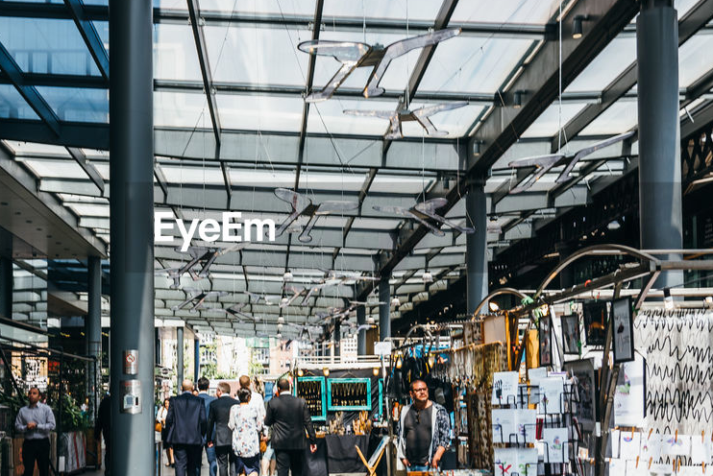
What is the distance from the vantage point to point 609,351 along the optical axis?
6.29 m

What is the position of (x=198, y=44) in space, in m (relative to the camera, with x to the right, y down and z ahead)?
(-2.48, -3.04, 16.61)

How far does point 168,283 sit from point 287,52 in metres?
26.1

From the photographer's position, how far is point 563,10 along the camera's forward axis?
16.0m

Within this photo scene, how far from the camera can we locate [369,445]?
18096 millimetres

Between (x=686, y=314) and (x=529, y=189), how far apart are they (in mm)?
21180

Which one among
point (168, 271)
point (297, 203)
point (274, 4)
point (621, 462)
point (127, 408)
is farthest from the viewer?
point (168, 271)

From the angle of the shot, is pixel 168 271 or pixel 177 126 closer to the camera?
pixel 177 126

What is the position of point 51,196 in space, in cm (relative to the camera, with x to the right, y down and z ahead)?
(-769, -105, 2657)

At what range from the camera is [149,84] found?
13.2 metres

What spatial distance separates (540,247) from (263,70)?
54.1 ft

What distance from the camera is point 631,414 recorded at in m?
6.62

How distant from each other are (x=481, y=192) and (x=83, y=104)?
31.1ft

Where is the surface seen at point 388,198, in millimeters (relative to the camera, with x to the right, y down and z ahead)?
(821, -1026, 27460)

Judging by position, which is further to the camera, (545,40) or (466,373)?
(545,40)

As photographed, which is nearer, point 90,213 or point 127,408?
point 127,408

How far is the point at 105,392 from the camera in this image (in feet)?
69.0

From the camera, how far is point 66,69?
58.0ft

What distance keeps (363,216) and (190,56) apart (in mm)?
12564

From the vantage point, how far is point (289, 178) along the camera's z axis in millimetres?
25472

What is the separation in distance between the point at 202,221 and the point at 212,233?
31 centimetres

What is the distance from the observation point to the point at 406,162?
926 inches

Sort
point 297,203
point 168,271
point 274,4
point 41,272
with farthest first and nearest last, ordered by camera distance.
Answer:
point 41,272 → point 168,271 → point 297,203 → point 274,4
